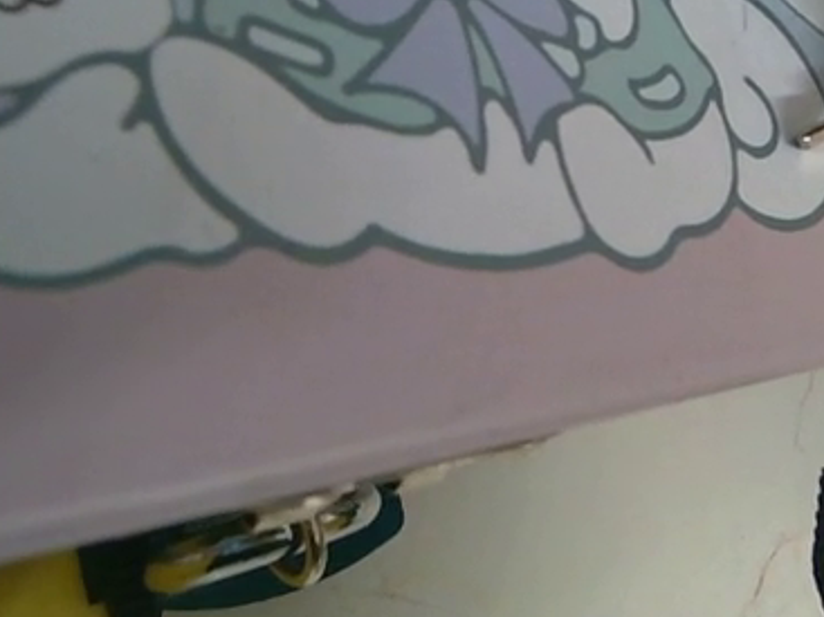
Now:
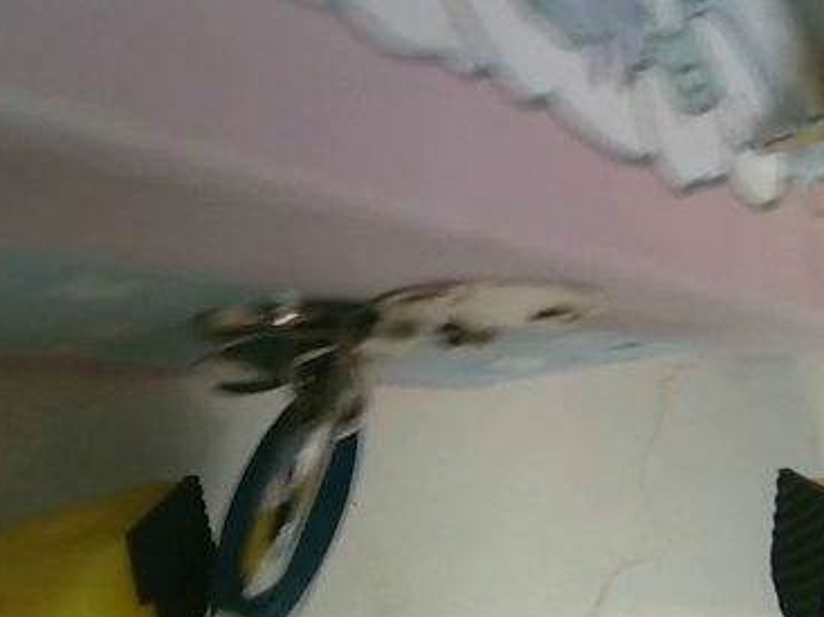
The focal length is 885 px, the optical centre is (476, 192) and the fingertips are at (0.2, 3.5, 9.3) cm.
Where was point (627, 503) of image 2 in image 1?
[783, 473]
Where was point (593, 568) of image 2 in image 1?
[747, 553]
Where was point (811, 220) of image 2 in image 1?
out of view
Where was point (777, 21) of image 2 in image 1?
out of view
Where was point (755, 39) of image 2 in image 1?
out of view
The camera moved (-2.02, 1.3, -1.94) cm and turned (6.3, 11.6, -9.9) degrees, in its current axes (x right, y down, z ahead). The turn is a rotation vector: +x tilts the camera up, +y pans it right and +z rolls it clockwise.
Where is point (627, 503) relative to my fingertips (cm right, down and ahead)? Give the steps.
In image 1: (783, 473)
Lens distortion: small
Without the rotation = (783, 473) rotated by (-6.3, -11.6, 9.9) degrees = (542, 604)
Parallax in y = 604 - 503 = 101 px
Pixels from centre = 604 - 192 = 412 px
Depth = (focal length * move down - pixels from centre * move ahead) / parallax = (885 * 1.3 - 412 * (-1.94)) / 101 = (1150.5 - (-799.28)) / 101 = 1949.78 / 101 = 19.3 cm
Right of the camera = (x - centre x) * depth / focal length = (627 - 476) * 19.3 / 885 = 3.3 cm
Down from the camera = (y - centre y) * depth / focal length = (503 - 192) * 19.3 / 885 = 6.8 cm
Offset = (right, down, depth) - fingertips = (3.3, 6.8, 19.3) - (0.2, 3.5, 9.3) = (3.1, 3.3, 10.0) cm
Between the fingers? no
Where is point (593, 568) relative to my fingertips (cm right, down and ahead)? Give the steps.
In image 1: (747, 553)
Lens distortion: small
Without the rotation = (747, 553) rotated by (-6.3, -11.6, 9.9) degrees = (495, 685)
Parallax in y = 685 - 568 = 117 px
Pixels from centre = 685 - 192 = 493 px
Depth = (focal length * move down - pixels from centre * move ahead) / parallax = (885 * 1.3 - 493 * (-1.94)) / 117 = (1150.5 - (-956.42)) / 117 = 2106.92 / 117 = 18.0 cm
Right of the camera = (x - centre x) * depth / focal length = (593 - 476) * 18.0 / 885 = 2.4 cm
Down from the camera = (y - centre y) * depth / focal length = (568 - 192) * 18.0 / 885 = 7.6 cm
Offset = (right, down, depth) - fingertips = (2.4, 7.6, 18.0) - (0.2, 3.5, 9.3) = (2.2, 4.1, 8.7) cm
Between the fingers? no
